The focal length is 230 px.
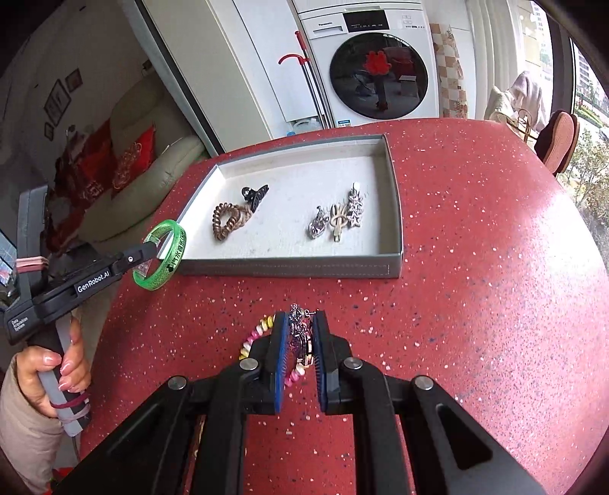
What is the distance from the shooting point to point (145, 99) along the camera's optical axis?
1.01 m

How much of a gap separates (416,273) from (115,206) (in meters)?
1.34

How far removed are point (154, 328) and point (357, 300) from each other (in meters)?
0.25

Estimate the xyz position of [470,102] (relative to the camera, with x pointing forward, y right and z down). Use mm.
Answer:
(795, 948, -868)

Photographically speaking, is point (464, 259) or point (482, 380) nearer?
point (482, 380)

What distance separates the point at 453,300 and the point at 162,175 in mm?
1003

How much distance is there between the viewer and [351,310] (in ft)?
0.63

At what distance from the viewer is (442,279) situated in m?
0.18

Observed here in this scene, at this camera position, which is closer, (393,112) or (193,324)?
(193,324)

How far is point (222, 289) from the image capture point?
0.825ft

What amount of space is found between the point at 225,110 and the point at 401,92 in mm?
854

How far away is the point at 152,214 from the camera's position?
36.94 inches

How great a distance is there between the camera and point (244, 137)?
0.96 meters

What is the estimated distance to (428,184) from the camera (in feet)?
0.81

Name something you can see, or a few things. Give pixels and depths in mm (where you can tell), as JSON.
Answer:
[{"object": "brown coil hair tie", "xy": [228, 221]}, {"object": "tray", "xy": [289, 263], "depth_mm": 205}, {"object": "round red speckled table", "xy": [476, 286], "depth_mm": 162}, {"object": "silver rhinestone hair clip", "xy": [299, 331], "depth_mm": 123}]

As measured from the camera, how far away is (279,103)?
106.8 centimetres

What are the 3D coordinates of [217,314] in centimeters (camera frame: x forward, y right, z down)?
(23.3, -8.5, 5.8)

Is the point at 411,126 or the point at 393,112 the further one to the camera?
the point at 393,112
